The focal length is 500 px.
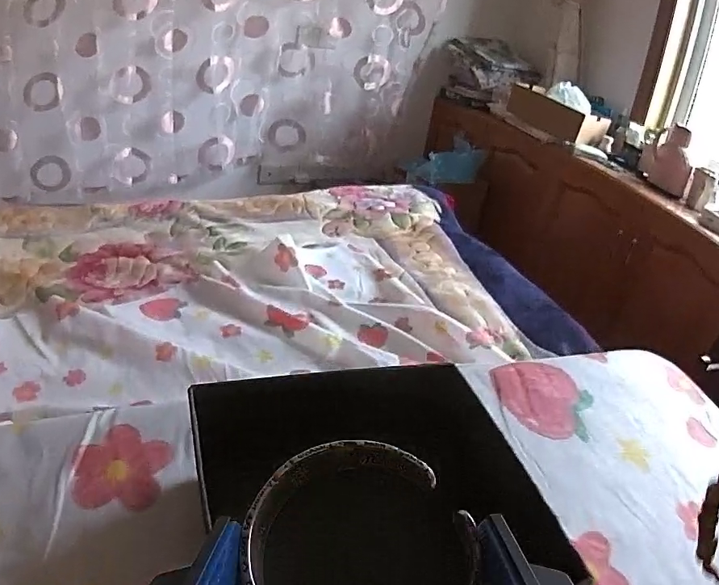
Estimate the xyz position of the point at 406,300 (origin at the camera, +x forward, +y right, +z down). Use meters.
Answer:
(0.887, 0.083, 0.014)

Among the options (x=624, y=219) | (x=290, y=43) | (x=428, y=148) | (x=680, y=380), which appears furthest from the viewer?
(x=428, y=148)

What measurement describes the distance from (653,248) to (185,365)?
127.1 centimetres

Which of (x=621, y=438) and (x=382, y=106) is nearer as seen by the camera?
(x=621, y=438)

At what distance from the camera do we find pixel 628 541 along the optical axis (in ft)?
0.732

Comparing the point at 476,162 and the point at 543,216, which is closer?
the point at 543,216

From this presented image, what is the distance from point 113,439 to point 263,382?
100 mm

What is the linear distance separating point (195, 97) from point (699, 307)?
179.5 cm

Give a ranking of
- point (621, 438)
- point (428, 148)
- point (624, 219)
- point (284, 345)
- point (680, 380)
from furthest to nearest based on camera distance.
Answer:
point (428, 148) > point (624, 219) > point (284, 345) > point (680, 380) > point (621, 438)

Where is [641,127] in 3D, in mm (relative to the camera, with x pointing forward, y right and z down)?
(1600, 1045, -682)

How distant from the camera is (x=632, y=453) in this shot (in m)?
0.287

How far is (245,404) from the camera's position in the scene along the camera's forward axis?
0.204m

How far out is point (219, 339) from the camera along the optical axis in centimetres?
73.7

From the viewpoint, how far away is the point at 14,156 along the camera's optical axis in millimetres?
1471

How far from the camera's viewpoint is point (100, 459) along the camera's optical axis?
0.219 m

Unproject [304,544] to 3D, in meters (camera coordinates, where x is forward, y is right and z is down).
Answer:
(0.107, -0.013, 0.059)

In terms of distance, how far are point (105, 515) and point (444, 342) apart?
2.091 feet

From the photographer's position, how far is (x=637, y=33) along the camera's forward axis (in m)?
1.569

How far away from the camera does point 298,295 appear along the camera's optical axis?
2.878 ft

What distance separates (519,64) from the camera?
194.4 centimetres

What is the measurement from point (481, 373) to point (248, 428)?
18.2 centimetres

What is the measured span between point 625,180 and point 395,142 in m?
1.032

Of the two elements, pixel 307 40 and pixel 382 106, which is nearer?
pixel 307 40
